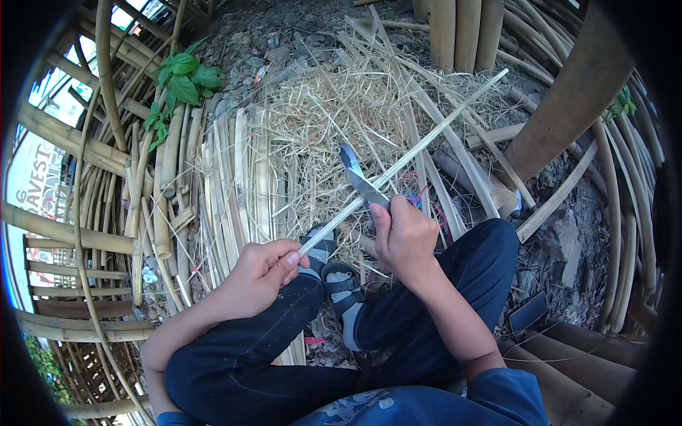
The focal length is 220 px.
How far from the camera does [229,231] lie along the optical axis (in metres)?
0.663

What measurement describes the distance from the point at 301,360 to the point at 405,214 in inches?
24.05

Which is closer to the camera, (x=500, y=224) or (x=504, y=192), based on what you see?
(x=500, y=224)

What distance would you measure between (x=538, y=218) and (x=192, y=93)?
4.595 ft

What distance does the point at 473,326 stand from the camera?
0.840 feet

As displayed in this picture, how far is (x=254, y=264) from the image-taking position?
0.216 m

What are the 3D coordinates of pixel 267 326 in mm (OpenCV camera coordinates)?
(-119, 184, 326)

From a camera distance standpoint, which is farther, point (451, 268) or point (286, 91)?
point (286, 91)

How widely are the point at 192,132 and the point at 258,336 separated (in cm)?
100.5

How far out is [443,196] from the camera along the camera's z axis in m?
0.528

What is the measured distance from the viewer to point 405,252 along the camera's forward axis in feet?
0.844

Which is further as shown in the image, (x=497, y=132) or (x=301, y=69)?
(x=301, y=69)

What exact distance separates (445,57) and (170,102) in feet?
4.245

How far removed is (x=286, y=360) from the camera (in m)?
0.582

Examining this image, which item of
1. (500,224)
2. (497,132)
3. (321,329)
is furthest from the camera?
(321,329)

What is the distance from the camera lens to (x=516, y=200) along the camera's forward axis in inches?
16.61

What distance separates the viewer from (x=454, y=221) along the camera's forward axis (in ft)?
1.641

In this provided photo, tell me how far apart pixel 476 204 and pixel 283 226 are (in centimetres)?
58.6

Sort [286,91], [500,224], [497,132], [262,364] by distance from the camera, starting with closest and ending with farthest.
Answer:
[262,364] → [500,224] → [497,132] → [286,91]

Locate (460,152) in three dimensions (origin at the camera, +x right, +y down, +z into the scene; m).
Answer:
(0.305, -0.164, 0.464)

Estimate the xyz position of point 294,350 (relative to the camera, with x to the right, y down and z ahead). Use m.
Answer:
(-0.137, 0.417, 0.588)

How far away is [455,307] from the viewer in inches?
10.54

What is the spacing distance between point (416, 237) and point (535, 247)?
21.04 inches
